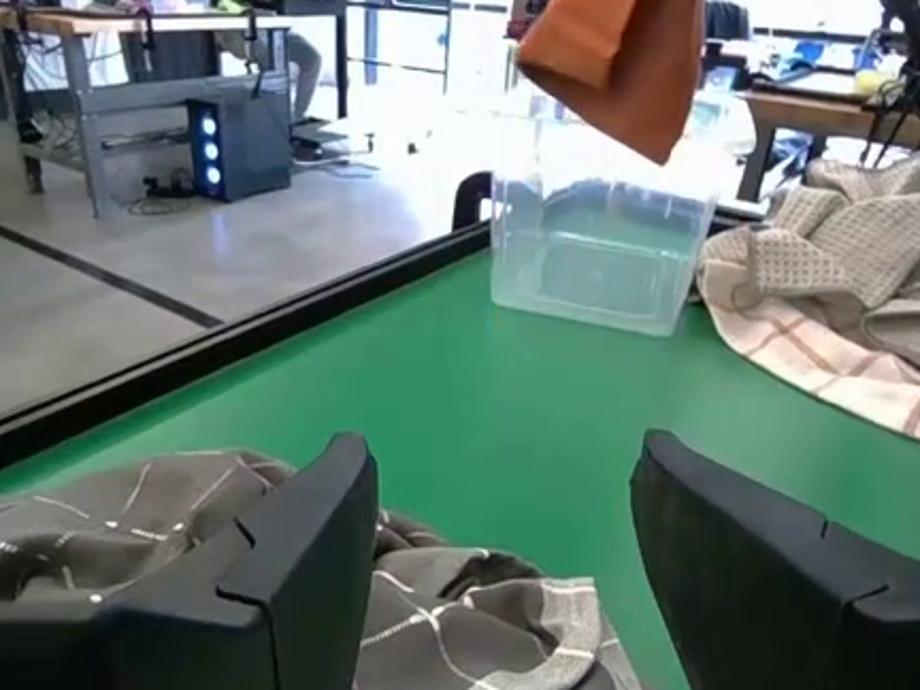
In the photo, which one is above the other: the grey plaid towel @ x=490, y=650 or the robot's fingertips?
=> The robot's fingertips.
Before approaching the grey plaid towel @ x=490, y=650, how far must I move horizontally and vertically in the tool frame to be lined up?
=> Right: 0.3in, down: 4.6in.
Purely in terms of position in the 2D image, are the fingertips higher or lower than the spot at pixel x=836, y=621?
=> Higher.
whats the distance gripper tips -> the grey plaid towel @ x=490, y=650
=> About 5.6in.
